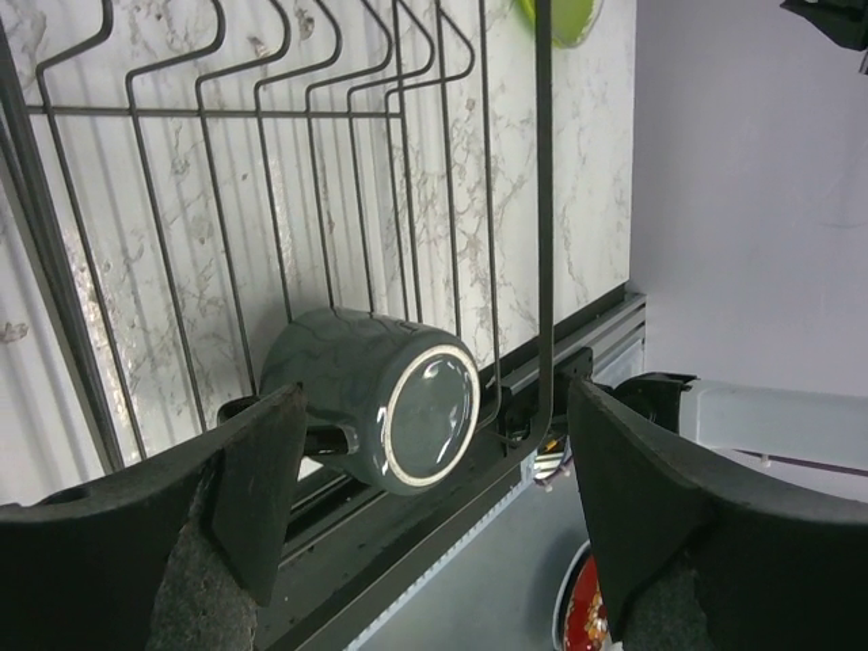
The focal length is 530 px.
The physical width of the dark grey mug at (389, 380) comes out to 7.7 centimeters.
The dark grey mug at (389, 380) sits 23.8 centimeters from the camera.
The longest side of the dark grey mug at (389, 380) is approximately 11.7 centimeters.
